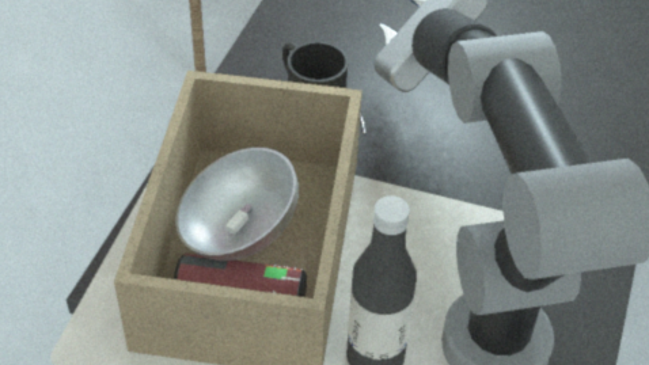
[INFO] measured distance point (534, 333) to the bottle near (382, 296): 196 mm
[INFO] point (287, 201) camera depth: 1115 mm
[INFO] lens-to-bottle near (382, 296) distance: 953 mm
